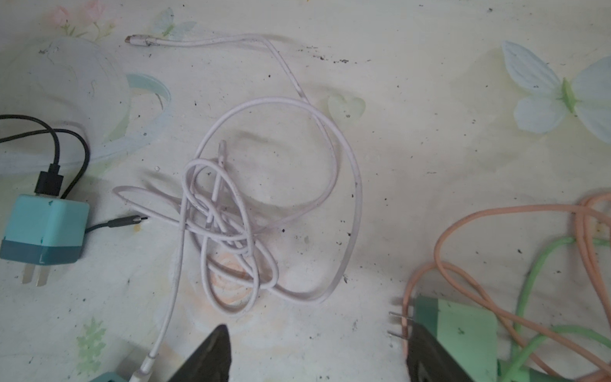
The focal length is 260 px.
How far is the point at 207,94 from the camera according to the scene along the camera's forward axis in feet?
0.79

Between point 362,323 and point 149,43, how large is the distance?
0.30 metres

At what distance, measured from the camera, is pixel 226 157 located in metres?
0.22

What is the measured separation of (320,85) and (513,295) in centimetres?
21.0

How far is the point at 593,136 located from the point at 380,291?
0.20 meters

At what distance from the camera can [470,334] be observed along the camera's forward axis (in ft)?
0.47

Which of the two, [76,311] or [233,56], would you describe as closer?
[76,311]

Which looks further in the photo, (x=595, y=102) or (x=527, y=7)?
(x=527, y=7)

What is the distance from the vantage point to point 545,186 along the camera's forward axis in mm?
188

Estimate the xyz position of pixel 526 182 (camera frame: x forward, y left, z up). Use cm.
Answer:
(19.0, -17.1, 0.6)

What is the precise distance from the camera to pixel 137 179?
22.6 centimetres

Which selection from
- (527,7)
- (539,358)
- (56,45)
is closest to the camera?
(539,358)

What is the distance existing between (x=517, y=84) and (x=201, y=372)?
11.12 inches

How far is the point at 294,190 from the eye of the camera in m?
0.21

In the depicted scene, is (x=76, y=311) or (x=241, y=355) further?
(x=76, y=311)

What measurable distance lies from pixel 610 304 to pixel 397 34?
9.68 inches

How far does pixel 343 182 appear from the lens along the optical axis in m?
0.21

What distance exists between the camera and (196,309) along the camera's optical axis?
195mm

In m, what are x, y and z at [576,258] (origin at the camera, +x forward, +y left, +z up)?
(0.174, -0.192, -0.045)

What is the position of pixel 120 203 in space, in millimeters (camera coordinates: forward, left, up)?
(223, 152, -10)

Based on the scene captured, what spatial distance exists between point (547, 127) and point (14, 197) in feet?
1.47

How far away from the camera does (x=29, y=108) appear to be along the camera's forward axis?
0.838ft

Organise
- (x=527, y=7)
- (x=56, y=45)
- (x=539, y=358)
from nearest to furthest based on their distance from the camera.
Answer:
(x=539, y=358)
(x=527, y=7)
(x=56, y=45)
